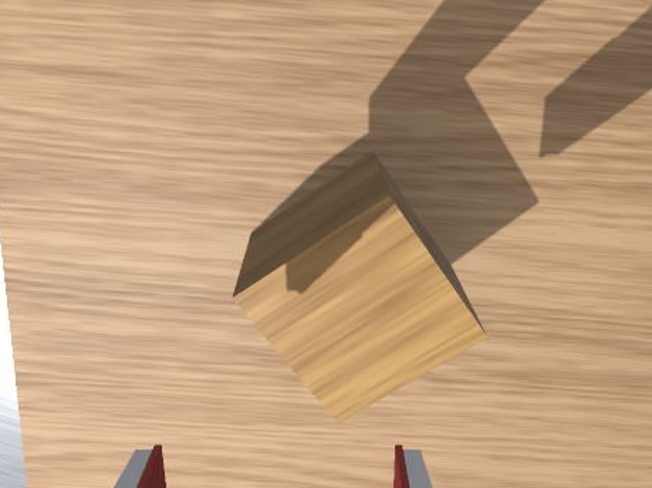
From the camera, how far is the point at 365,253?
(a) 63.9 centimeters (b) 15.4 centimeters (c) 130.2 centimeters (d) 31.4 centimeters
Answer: b
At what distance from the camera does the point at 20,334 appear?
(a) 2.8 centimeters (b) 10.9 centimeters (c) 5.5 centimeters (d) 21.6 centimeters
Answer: d
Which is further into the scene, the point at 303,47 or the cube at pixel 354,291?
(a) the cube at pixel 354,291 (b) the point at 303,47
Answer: b
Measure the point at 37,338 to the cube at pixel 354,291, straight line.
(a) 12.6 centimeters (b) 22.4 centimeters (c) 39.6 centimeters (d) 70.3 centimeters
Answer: a
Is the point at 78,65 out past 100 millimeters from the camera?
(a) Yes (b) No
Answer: a
